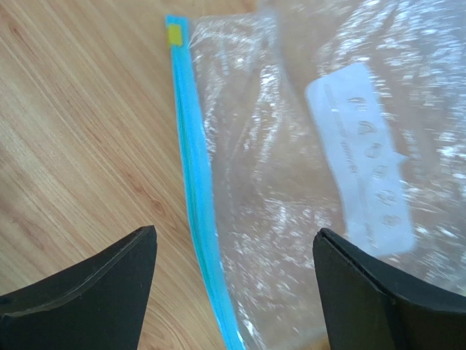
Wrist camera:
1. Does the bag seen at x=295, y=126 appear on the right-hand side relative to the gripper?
Yes
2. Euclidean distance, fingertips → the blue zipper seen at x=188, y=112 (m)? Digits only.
0.126
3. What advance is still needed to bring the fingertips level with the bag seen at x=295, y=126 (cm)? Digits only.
13.8
